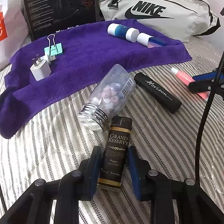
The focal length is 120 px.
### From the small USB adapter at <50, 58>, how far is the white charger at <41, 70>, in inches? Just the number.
1.9

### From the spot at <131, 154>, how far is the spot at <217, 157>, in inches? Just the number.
4.9

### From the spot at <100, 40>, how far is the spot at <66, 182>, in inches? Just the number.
11.9

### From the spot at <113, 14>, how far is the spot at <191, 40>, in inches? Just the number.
11.7

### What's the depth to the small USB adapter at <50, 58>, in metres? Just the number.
0.205

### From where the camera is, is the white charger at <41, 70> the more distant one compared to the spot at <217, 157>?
yes

